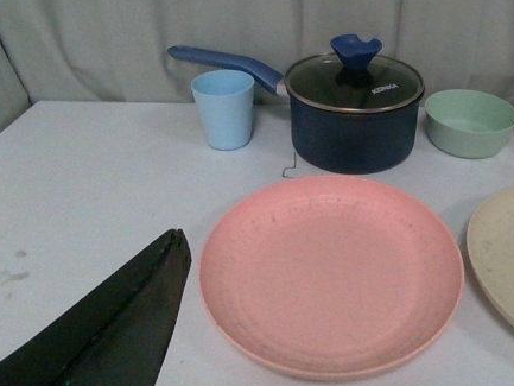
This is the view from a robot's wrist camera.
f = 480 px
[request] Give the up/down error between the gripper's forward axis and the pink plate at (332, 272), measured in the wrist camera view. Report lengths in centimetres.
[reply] Down: 25.7 cm.
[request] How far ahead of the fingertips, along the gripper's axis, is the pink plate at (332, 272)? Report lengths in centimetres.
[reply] Around 23.5 cm.
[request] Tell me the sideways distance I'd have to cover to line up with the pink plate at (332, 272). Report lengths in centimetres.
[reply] Left: 0.4 cm.
